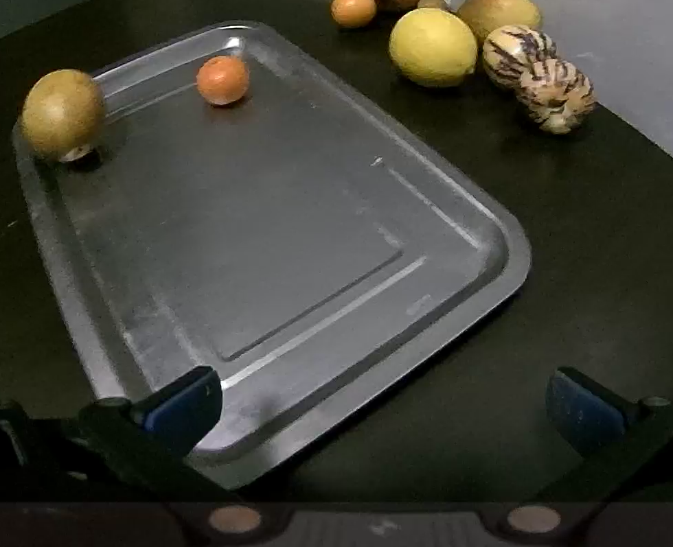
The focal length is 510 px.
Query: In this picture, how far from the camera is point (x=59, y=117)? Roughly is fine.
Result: ~25 cm.
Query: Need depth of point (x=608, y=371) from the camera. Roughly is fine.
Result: ~21 cm.
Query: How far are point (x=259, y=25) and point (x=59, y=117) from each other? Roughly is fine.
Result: ~17 cm.
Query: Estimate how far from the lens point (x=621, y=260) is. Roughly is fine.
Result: ~24 cm.
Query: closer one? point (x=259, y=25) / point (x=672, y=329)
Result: Point (x=672, y=329).
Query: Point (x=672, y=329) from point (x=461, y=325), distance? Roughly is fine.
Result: ~12 cm.
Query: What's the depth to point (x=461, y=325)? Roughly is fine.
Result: ~21 cm.
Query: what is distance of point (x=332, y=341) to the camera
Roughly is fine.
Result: ~22 cm.
